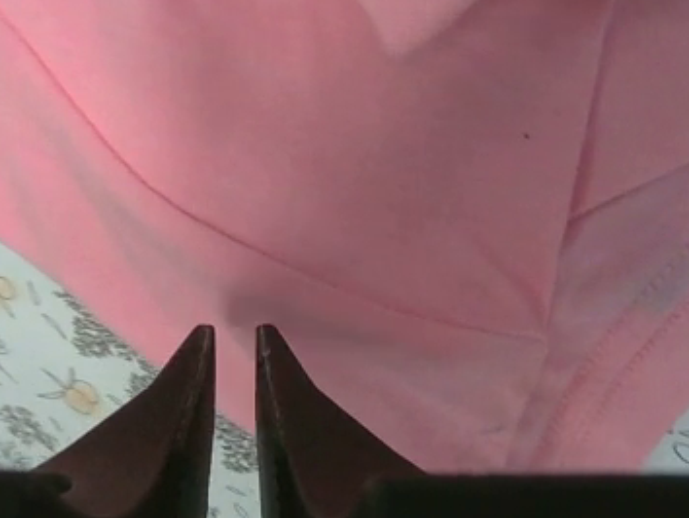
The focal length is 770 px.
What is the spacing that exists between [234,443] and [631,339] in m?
0.11

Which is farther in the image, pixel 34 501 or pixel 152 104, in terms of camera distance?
pixel 152 104

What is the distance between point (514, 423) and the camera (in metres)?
0.19

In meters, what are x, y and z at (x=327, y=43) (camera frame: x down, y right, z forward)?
(-0.043, -0.004, 0.153)

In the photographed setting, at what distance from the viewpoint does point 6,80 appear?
6.89 inches

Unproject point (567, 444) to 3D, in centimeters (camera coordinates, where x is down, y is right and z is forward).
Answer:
(4.3, 5.1, 18.6)

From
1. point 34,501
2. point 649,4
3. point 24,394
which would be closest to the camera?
point 34,501

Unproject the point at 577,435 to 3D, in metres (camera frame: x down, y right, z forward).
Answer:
(0.040, 0.052, 0.184)

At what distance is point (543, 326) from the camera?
0.570 feet

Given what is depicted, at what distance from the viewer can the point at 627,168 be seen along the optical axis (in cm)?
15.2

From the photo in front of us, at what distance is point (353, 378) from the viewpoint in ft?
0.63

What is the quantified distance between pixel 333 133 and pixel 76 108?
0.196ft

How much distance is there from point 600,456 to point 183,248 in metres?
0.11

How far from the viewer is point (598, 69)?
14.5cm

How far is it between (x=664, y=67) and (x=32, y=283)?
6.72 inches

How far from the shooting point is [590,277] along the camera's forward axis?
0.17 metres

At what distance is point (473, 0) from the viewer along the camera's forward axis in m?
0.14

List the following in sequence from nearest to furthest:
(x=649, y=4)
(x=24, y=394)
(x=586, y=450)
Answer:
1. (x=649, y=4)
2. (x=586, y=450)
3. (x=24, y=394)

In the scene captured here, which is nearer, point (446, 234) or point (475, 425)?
point (446, 234)

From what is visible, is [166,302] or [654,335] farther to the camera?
[166,302]

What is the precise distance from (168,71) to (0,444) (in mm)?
173

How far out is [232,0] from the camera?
0.496 feet

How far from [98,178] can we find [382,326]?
0.08 metres
